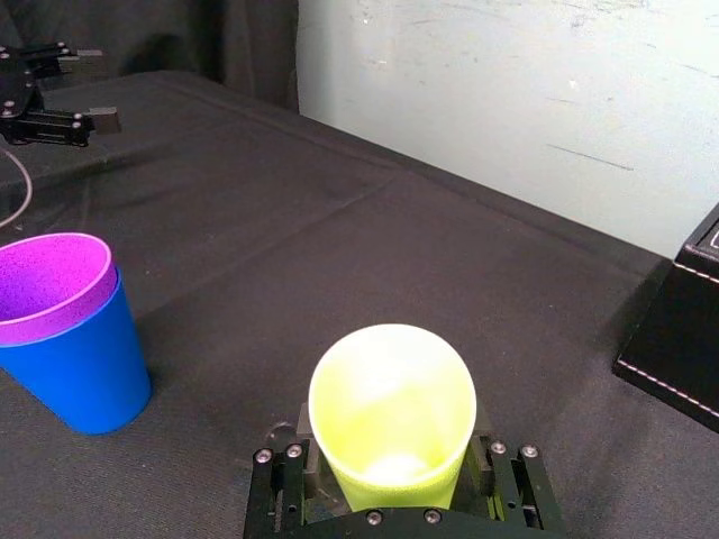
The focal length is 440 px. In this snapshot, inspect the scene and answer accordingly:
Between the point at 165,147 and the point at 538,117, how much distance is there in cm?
51.1

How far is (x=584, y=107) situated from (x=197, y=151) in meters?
0.503

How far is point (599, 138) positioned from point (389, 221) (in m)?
0.379

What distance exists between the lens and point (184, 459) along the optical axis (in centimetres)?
22.5

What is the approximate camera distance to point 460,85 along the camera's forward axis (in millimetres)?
712

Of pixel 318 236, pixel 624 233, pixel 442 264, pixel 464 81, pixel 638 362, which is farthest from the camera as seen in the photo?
pixel 464 81

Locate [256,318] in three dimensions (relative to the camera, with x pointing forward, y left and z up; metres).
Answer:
(0.305, 0.074, -0.029)

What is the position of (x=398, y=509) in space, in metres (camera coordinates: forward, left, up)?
(0.121, -0.010, -0.064)

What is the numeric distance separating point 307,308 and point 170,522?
0.497 ft

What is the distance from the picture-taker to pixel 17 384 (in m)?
0.261

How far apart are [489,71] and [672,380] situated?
1.841 ft

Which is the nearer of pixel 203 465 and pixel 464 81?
pixel 203 465

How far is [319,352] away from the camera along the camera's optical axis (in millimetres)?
282

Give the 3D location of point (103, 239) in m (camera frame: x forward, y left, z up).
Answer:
(0.378, 0.224, 0.032)

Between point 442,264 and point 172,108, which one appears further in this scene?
point 172,108

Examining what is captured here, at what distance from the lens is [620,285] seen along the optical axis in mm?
331

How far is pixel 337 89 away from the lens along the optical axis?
3.015 feet

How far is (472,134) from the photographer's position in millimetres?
734

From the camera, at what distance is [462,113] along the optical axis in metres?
0.732

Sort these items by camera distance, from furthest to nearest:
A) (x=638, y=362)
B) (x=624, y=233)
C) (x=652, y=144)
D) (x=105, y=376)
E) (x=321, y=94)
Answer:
(x=321, y=94) > (x=624, y=233) > (x=652, y=144) > (x=638, y=362) > (x=105, y=376)

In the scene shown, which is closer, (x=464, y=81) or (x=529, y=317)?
(x=529, y=317)

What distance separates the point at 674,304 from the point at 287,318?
226mm

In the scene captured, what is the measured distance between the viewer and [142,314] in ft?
1.008
